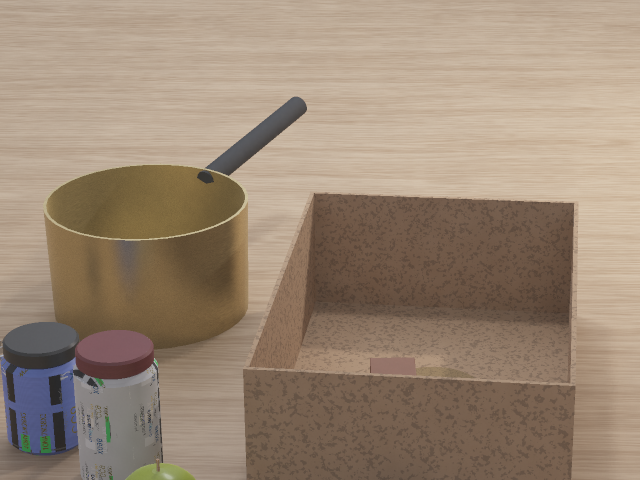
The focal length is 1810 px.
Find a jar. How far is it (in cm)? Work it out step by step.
Pixel: (117, 404)
Opposite edges: (76, 407), (159, 402)
Apparent span = sqrt((159 - 76)^2 + (407 - 402)^2) = 83 px
Real span: about 6.8 cm
Distance = focal length * real span / apparent span = 1810 * 6.8 / 83 = 148.3 cm
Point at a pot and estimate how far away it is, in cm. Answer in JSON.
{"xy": [156, 272], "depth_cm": 169.7}
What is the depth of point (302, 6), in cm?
281.2
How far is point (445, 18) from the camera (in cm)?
274.1
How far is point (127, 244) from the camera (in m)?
1.683
